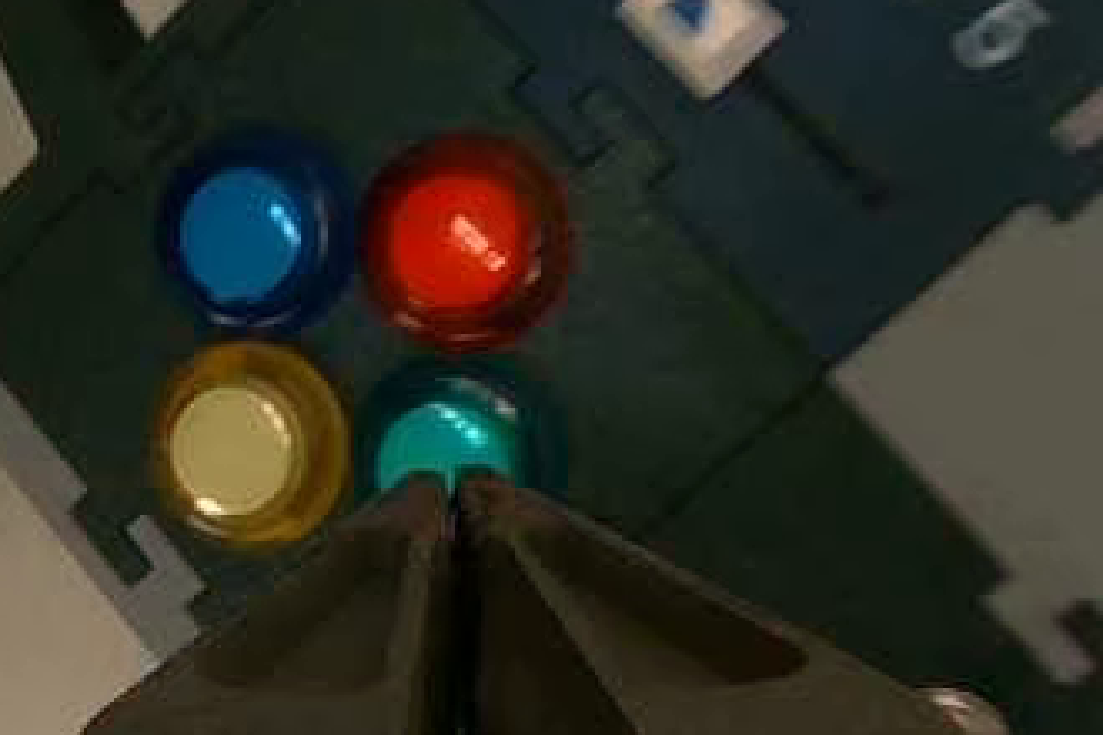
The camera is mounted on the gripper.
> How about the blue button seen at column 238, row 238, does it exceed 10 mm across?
yes
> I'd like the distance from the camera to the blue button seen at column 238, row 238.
around 226 mm
